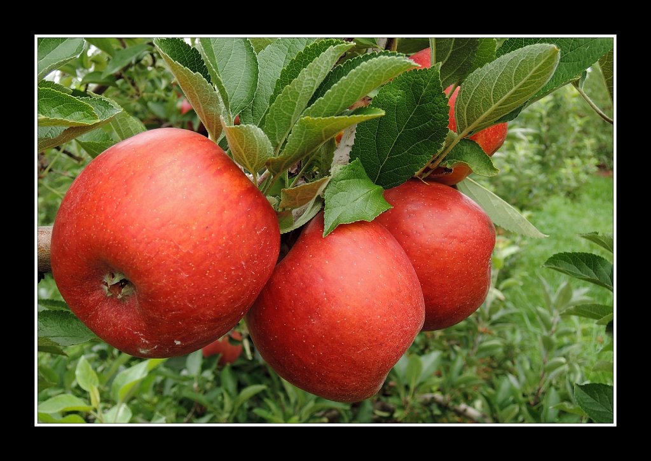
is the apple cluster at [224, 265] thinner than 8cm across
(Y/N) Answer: N
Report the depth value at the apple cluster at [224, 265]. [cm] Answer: Approximately 29.2cm
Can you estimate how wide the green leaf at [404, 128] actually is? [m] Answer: Approximately 0.047m
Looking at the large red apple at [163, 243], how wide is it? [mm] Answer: Approximately 78mm
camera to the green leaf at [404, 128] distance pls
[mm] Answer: Approximately 319mm
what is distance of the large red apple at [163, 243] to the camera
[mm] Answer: Approximately 285mm
